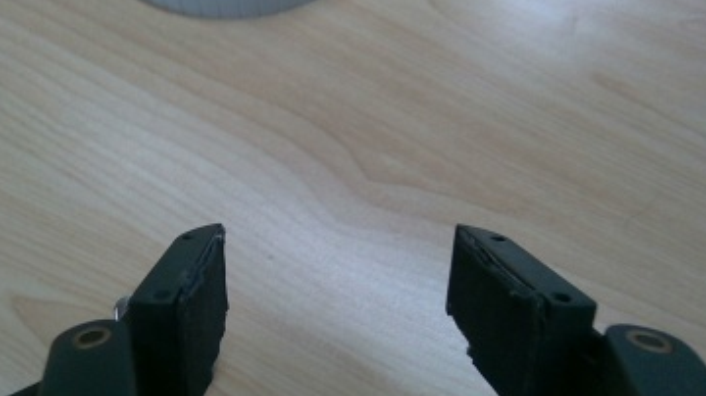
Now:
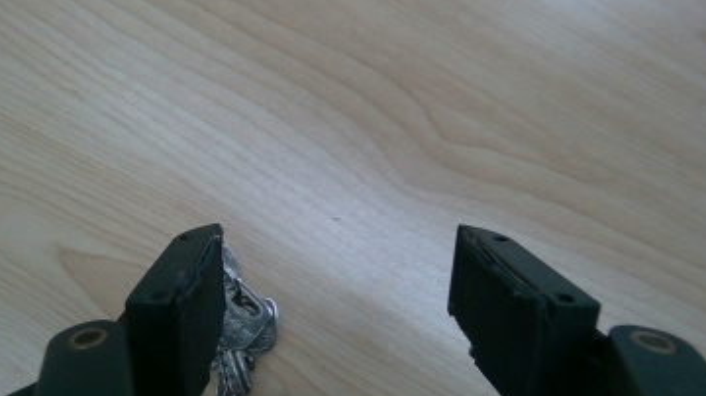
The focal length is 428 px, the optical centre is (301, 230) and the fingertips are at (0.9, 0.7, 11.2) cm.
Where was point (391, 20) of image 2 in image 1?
[319, 74]
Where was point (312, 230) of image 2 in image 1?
[249, 268]
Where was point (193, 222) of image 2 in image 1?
[139, 265]
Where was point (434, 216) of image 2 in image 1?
[361, 250]
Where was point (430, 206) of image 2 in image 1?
[357, 241]
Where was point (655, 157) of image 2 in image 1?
[561, 187]
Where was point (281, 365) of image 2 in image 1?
out of view
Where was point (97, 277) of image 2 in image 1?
[48, 322]
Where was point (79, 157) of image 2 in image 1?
[33, 210]
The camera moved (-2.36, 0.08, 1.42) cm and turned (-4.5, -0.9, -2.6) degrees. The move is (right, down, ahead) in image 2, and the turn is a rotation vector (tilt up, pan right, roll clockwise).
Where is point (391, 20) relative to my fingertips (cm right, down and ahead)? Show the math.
In image 1: (319, 74)
Lens distortion: small
Without the rotation = (319, 74) rotated by (4.5, 0.9, 2.6) degrees = (335, 36)
Shift in x = 335 - 391 = -56 px
Pixels from centre = 335 - 301 = 34 px
Depth = (focal length * move right - pixels from centre * move ahead) / shift = (428 * (-2.36) - 34 * 1.42) / (-56) = (-1010.08 - 48.28) / (-56) = -1058.36 / (-56) = 18.9 cm
Right of the camera = (x - centre x) * depth / focal length = (391 - 301) * 18.9 / 428 = 4.0 cm
Down from the camera = (y - centre y) * depth / focal length = (20 - 230) * 18.9 / 428 = -9.3 cm
Offset = (right, down, depth) - fingertips = (4.0, -9.3, 18.9) - (0.9, 0.7, 11.2) = (3.1, -10.0, 7.7) cm
Between the fingers? no
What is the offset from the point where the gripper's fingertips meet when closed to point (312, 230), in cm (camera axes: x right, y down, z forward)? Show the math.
In image 1: (249, 268)
Lens distortion: small
Without the rotation = (249, 268) rotated by (4.5, 0.9, 2.6) degrees = (255, 232)
Shift in x = 255 - 312 = -57 px
Pixels from centre = 255 - 301 = -46 px
Depth = (focal length * move right - pixels from centre * move ahead) / shift = (428 * (-2.36) - (-46) * 1.42) / (-57) = (-1010.08 - (-65.32)) / (-57) = -944.76 / (-57) = 16.6 cm
Right of the camera = (x - centre x) * depth / focal length = (312 - 301) * 16.6 / 428 = 0.4 cm
Down from the camera = (y - centre y) * depth / focal length = (230 - 230) * 16.6 / 428 = 0.0 cm
Offset = (right, down, depth) - fingertips = (0.4, 0.0, 16.6) - (0.9, 0.7, 11.2) = (-0.5, -0.7, 5.4) cm
Between the fingers? no
